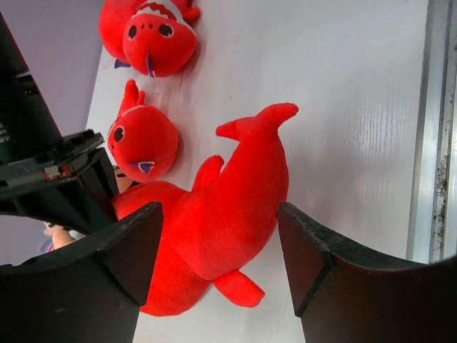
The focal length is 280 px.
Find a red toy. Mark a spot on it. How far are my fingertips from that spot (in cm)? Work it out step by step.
Where the fingertips would meet: at (219, 206), depth ≈ 14.9 cm
Red toy: at (143, 137), depth ≈ 38.6 cm
Ahead = object depth - fingertip depth = 38.6 - 14.9 = 23.7 cm
Right of the fingertips ≈ -11.4 cm
Down from the fingertips ≈ -6.9 cm
Straight-line distance = √(ahead² + right² + down²) = √(23.7² + (-11.4)² + (-6.9)²) = 27.2 cm
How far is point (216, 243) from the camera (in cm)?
19.7
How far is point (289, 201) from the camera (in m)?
0.330
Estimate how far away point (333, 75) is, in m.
0.322
